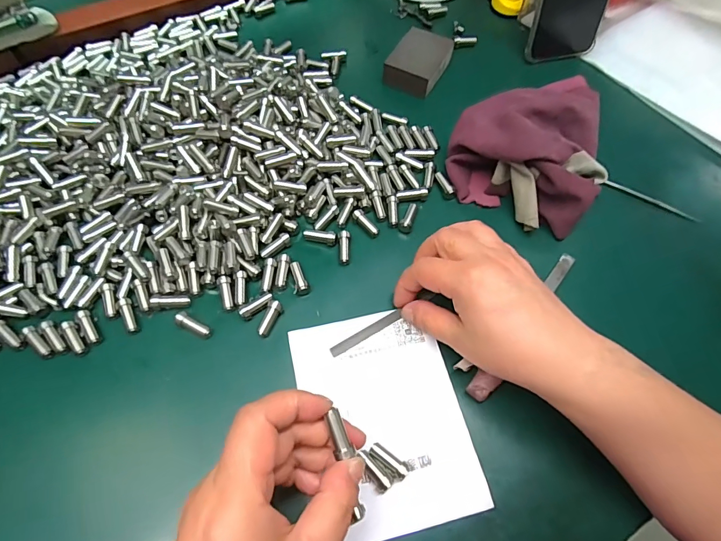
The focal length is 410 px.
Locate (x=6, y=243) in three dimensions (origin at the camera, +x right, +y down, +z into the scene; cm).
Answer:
(-27.5, -2.1, 32.2)

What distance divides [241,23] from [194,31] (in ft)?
0.174

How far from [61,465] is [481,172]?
38.7cm

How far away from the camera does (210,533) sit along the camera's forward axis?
0.535 feet

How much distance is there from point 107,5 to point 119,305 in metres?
0.357

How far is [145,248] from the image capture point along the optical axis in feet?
1.097

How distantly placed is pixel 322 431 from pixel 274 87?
311 mm

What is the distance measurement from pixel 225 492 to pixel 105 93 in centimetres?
35.9

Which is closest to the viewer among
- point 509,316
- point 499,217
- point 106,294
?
point 509,316

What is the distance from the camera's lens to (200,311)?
1.026 feet

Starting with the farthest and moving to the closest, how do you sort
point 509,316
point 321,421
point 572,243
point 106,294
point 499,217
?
point 572,243
point 499,217
point 106,294
point 509,316
point 321,421

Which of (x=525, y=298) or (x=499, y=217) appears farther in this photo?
(x=499, y=217)

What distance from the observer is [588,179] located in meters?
0.328

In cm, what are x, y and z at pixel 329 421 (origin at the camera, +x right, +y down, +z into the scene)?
(-1.6, 7.8, 21.3)

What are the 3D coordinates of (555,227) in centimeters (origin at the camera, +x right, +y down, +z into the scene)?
(16.1, -3.5, 34.1)

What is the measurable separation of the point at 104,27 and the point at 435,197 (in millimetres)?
396

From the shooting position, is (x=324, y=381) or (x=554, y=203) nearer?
(x=324, y=381)

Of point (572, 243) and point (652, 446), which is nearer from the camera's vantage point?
point (652, 446)

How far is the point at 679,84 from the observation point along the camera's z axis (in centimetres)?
42.8

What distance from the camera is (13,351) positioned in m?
0.297

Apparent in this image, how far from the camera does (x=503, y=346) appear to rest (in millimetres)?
242

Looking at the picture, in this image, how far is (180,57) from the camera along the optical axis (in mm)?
429

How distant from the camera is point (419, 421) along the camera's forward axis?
28.0 cm
